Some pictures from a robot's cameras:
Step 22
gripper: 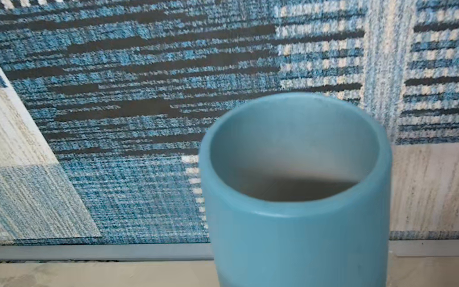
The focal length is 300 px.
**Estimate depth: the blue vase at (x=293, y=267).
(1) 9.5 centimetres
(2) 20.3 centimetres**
1

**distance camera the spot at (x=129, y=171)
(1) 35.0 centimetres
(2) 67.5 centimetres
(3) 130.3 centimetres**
1

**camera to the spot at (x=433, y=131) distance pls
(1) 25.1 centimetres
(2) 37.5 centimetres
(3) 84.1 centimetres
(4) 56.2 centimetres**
1

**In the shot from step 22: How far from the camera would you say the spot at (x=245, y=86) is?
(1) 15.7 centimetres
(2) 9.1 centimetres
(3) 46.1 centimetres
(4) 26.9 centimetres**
4

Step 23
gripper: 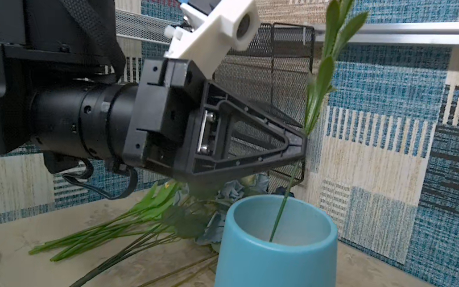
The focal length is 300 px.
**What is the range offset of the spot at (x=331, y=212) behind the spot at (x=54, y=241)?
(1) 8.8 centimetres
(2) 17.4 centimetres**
1

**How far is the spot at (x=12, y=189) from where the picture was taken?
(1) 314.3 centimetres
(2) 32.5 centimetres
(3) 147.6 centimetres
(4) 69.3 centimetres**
4

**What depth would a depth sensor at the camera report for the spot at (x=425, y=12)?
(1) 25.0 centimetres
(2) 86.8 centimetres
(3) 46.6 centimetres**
3

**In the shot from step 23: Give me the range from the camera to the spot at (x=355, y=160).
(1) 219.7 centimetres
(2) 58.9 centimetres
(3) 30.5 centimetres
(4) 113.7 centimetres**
2

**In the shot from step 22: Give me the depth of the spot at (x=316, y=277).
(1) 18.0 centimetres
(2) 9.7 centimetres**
2

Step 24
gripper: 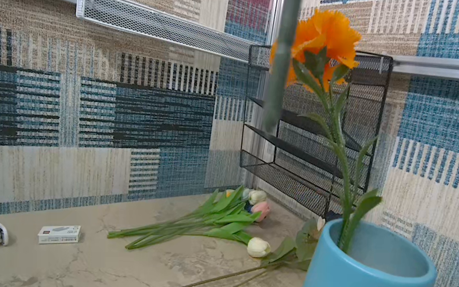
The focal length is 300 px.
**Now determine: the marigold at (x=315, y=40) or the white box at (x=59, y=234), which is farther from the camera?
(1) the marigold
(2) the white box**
2

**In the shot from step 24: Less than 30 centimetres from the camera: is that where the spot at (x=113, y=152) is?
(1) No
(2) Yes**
1

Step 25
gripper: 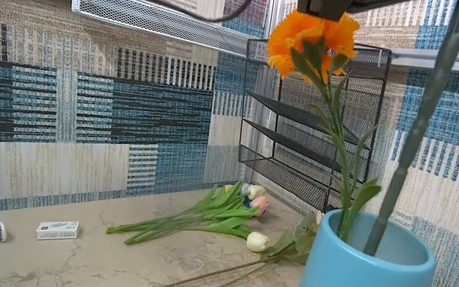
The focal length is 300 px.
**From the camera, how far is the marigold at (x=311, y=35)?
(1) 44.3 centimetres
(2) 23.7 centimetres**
2

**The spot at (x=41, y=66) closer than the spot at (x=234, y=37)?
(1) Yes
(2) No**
1

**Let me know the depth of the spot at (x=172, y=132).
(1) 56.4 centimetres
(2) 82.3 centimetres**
2

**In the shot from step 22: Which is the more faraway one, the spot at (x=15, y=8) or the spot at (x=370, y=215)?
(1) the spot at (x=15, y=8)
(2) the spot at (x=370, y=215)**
1

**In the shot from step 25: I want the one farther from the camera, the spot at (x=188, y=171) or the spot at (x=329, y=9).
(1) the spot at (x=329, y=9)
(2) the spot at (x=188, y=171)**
2

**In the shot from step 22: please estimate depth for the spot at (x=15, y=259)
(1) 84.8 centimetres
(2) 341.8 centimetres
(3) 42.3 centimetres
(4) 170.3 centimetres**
3

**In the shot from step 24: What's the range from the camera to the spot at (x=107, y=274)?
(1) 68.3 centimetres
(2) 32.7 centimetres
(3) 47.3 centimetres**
3

